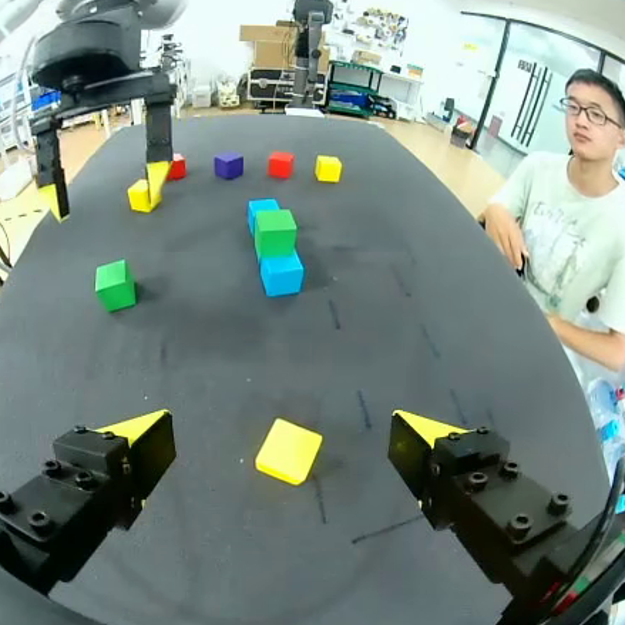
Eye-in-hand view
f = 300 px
1. How wide should I open the fingers to get around the blue cubes located at (281, 276)? Tell me briefly.
I'd estimate 3.4 centimeters.
